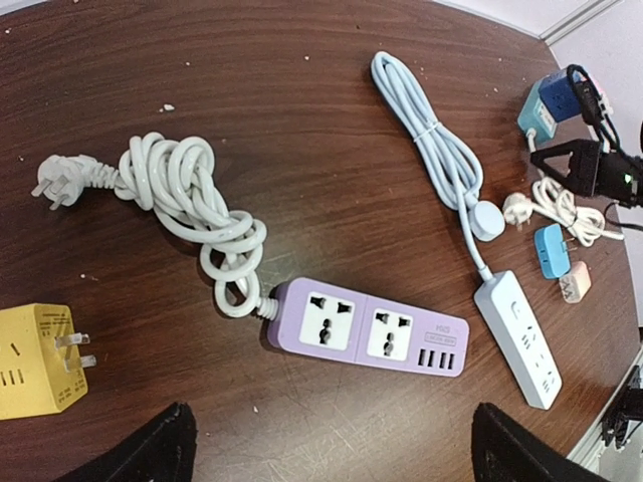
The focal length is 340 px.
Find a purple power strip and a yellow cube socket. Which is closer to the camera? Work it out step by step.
Purple power strip: at (325, 320), depth ≈ 22.3 cm
Yellow cube socket: at (43, 366), depth ≈ 12.4 cm
Compare the depths: 12.4 < 22.3
Closer: yellow cube socket
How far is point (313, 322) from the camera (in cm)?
21.5
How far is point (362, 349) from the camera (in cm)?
22.5
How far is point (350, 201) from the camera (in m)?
0.276
